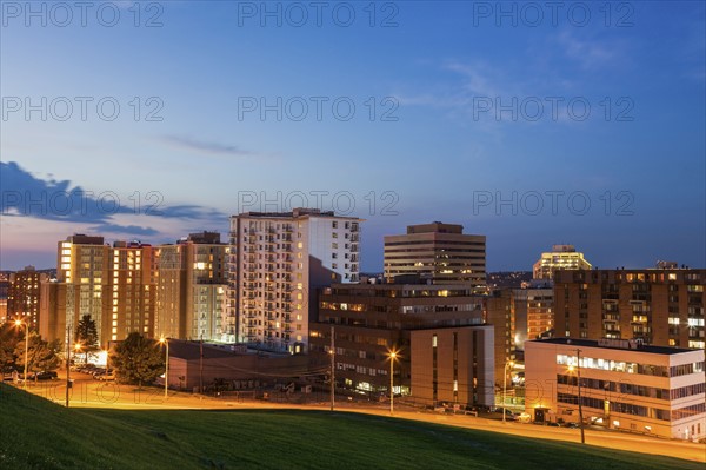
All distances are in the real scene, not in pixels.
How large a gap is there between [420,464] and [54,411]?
18.0 meters

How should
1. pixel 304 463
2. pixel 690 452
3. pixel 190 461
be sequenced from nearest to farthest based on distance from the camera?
pixel 190 461
pixel 304 463
pixel 690 452

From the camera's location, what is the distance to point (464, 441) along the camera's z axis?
4512 centimetres

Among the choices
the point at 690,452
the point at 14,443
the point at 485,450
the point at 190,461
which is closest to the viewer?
the point at 14,443

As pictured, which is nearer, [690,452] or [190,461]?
[190,461]

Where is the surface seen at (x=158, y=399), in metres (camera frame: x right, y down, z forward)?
(-24.43, 20.66, 77.19)

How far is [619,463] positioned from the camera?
41219mm

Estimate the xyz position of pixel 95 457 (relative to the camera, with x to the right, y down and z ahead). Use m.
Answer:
(-7.61, 6.58, 18.22)

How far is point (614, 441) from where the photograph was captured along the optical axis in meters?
65.7

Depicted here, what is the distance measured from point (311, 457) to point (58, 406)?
443 inches

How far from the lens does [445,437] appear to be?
45.4 m

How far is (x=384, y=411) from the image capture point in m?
76.4

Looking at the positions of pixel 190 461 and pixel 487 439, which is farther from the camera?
pixel 487 439

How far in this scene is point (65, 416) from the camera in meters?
23.6

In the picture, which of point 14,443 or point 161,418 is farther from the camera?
point 161,418

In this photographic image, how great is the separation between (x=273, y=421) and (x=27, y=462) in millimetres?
26020

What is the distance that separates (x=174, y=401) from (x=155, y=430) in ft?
167

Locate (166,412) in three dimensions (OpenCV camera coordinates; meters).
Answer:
(-12.28, 11.70, 40.53)

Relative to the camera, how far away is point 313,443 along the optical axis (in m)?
32.9

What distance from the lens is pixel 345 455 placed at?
3095 centimetres

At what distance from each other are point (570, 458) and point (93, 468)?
33032mm

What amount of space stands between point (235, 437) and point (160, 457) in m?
9.33

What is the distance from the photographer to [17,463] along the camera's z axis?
15.6 meters
